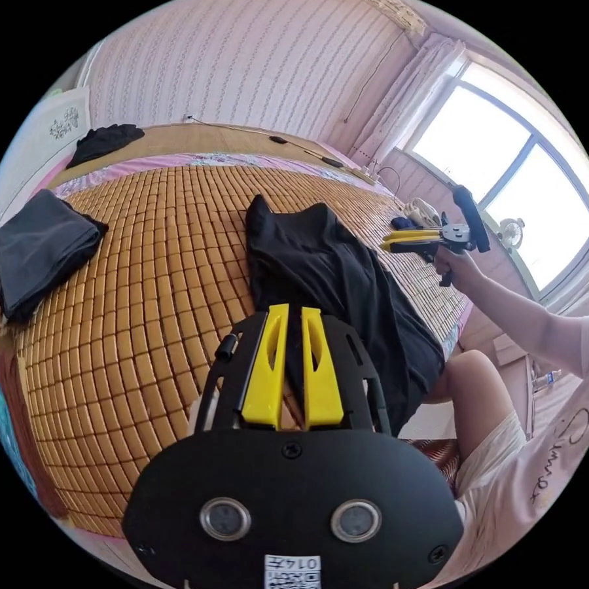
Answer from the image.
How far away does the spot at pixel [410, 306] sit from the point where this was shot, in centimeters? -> 46.8
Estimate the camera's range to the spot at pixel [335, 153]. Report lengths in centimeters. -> 149.1
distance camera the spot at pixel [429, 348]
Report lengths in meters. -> 0.402
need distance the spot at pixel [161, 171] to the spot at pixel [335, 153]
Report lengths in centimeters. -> 164.5
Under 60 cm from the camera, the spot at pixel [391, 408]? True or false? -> True
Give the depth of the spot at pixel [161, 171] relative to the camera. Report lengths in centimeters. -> 46.2
